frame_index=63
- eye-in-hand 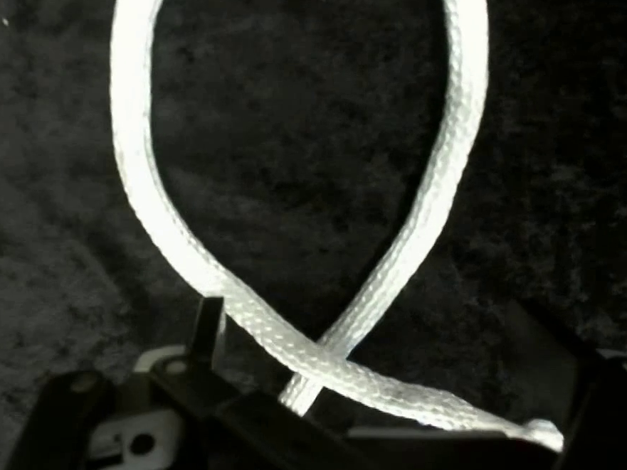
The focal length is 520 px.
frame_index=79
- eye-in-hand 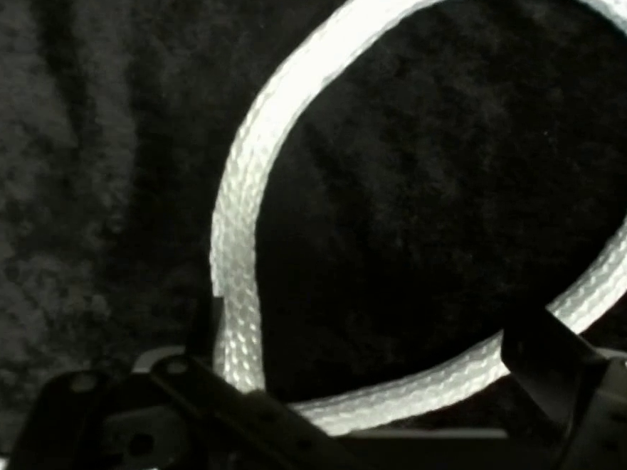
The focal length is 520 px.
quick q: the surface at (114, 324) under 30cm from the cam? yep
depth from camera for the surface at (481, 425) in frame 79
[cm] around 20.5cm
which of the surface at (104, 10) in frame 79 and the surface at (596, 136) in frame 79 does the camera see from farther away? the surface at (596, 136) in frame 79
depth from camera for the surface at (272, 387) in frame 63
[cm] around 23.2cm
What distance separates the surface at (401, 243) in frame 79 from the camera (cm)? around 18.3cm
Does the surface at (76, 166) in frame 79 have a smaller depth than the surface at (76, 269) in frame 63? yep
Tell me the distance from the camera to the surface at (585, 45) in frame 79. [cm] around 17.4cm
